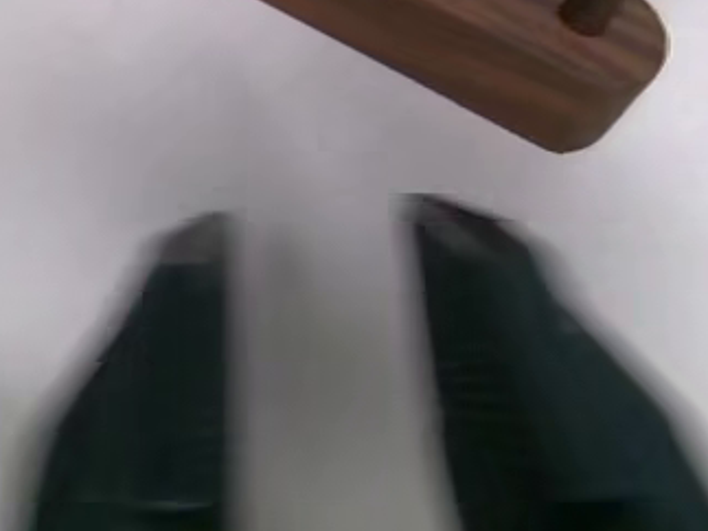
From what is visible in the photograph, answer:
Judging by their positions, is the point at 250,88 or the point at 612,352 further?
the point at 250,88

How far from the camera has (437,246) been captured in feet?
0.293

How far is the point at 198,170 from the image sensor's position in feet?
0.428

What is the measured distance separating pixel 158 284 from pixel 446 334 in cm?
2.8

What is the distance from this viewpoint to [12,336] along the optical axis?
113 mm

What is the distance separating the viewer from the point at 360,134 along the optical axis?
14.2 centimetres

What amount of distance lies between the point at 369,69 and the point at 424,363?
55 mm

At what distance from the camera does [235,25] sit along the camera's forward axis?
145mm

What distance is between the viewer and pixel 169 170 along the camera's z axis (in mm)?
129

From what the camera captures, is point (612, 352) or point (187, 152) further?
point (187, 152)

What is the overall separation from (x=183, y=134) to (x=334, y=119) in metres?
0.025

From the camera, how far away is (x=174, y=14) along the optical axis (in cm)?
14.3

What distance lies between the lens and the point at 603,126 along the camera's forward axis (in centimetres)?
14.1

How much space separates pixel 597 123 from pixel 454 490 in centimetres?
7.6

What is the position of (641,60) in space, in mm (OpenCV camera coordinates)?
(42, -30, 131)

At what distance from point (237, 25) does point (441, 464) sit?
88 millimetres

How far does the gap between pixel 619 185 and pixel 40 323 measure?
0.095m

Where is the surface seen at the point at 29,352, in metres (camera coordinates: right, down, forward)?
(-0.043, 0.012, 0.112)

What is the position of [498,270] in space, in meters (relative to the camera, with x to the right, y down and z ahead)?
(0.013, 0.000, 0.081)

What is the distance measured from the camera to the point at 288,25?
0.148 m
